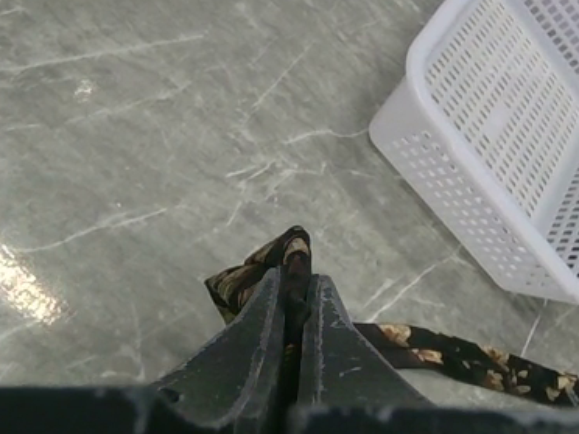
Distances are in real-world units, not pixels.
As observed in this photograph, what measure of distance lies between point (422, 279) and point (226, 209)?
0.174 metres

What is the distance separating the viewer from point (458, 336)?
487 mm

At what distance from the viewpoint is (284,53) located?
0.464 metres

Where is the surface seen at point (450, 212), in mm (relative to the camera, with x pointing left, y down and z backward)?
(-127, -4, -475)

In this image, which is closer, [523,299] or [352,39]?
[352,39]

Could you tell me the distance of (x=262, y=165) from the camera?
431 mm

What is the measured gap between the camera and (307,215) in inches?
17.36

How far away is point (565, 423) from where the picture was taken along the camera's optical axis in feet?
0.106

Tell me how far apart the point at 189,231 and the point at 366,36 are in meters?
0.240

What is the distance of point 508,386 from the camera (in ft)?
1.627

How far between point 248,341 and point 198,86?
34.5cm

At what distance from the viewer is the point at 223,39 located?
0.440m

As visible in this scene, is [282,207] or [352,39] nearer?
[282,207]

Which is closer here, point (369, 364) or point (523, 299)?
point (369, 364)

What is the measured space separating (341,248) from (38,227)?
0.206 meters

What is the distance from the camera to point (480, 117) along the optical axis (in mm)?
555

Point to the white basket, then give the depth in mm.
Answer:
(550, 148), 601 mm

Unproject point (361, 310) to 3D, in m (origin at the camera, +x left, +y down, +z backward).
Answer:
(-0.053, 0.068, -0.445)
